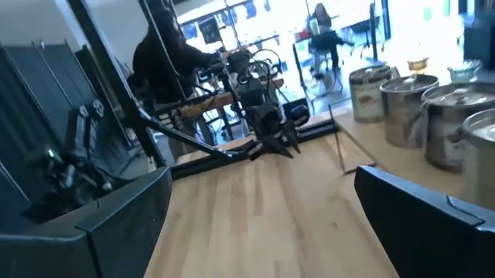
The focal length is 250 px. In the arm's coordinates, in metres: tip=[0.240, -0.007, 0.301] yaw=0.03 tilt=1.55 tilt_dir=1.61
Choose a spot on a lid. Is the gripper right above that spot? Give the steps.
Lid: pixel (418, 82)
Going straight down, the gripper lands: below the picture
Error right in the picture: about 0.220 m
Error up in the picture: about 0.268 m
Picture right, in the arm's axes = (cos(yaw), sin(yaw)) = (cos(0.03), sin(0.03)) = (1.000, 0.030)
Picture up, in the arm's axes = (-sin(yaw), cos(yaw)) = (-0.030, 1.000)
Move = error right * picture right + error up * picture up = 0.220 * (1.000, 0.030) + 0.268 * (-0.030, 1.000) = (0.212, 0.275) m
Target = tip + move = (0.240, -0.007) + (0.212, 0.275) = (0.452, 0.268) m
Length of the move = sqrt(0.212^2 + 0.275^2) = 0.347 m
Lined up (within 0.02 m)? 0.347 >= 0.02, so no
